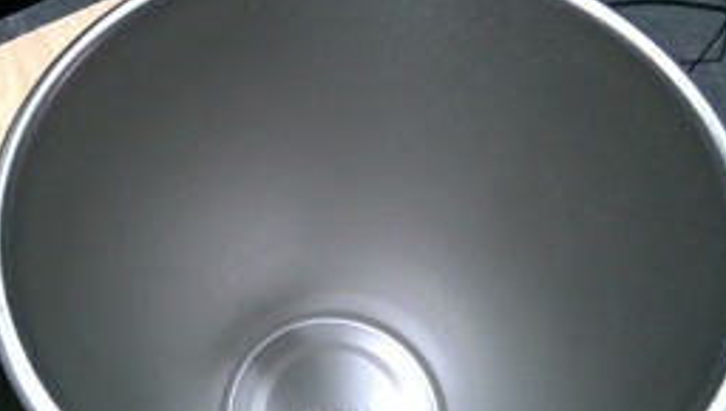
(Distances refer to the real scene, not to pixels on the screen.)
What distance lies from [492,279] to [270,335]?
5.1 cm

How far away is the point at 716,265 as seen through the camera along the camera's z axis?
62 mm

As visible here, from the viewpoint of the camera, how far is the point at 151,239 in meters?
0.086

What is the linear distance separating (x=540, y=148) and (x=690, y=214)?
0.022 metres

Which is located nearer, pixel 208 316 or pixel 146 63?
pixel 146 63

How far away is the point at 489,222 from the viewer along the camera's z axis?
0.317ft

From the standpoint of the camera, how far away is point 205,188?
3.64 inches

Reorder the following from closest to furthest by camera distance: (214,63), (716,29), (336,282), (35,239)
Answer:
(35,239)
(214,63)
(336,282)
(716,29)

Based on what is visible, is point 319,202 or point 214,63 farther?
point 319,202

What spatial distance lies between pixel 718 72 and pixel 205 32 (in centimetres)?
144.0

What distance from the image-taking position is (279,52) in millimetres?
84

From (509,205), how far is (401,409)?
48 mm

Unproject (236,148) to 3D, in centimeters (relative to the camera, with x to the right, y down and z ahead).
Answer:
(-1.9, -0.9, 9.2)

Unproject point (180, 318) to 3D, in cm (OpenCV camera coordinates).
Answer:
(-2.9, 1.8, 9.5)

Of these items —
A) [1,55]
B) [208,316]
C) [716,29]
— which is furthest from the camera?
[716,29]

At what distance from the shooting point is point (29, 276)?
0.057 meters

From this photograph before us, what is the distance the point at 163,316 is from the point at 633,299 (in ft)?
0.208

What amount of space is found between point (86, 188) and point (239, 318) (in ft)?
0.174

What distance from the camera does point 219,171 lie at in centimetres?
9.3

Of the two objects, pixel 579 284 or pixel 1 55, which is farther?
pixel 1 55

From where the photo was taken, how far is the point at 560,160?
83mm

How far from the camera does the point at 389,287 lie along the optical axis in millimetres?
124

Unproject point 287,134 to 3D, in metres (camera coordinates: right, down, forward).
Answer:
(-0.012, -0.011, 0.094)
